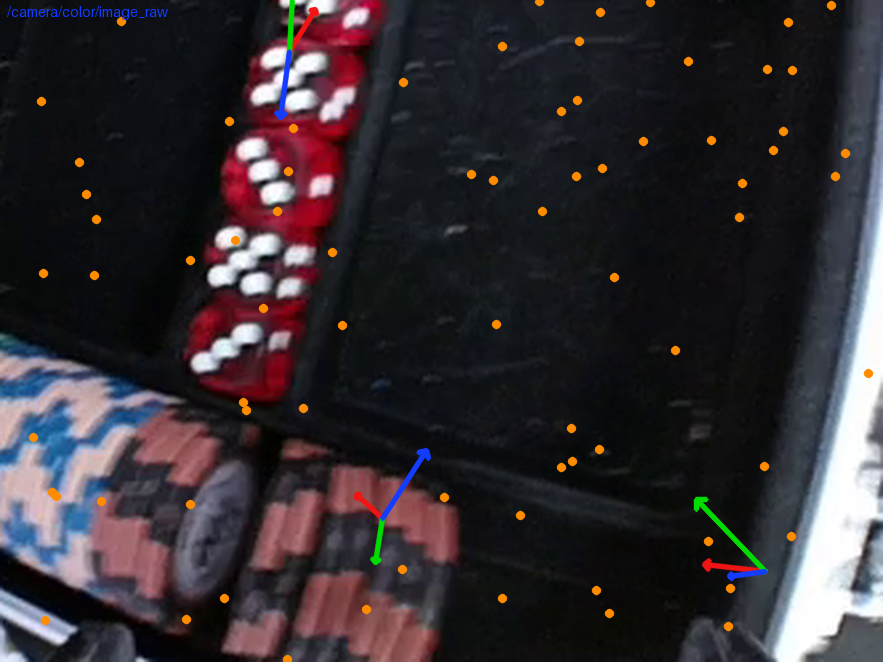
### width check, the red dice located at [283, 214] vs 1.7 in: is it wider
No

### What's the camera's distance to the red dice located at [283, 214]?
Its depth is about 6 in.

